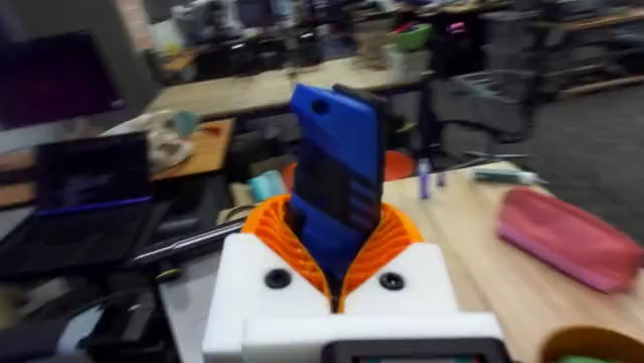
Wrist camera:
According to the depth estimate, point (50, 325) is 1.3 ft from the camera.
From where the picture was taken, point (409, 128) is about 8.3 ft away.
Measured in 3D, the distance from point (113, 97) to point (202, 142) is 1.4 ft.
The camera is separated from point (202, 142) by 5.2 ft.
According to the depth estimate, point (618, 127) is 8.5 ft from the camera.
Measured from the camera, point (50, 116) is 5.1 ft away.
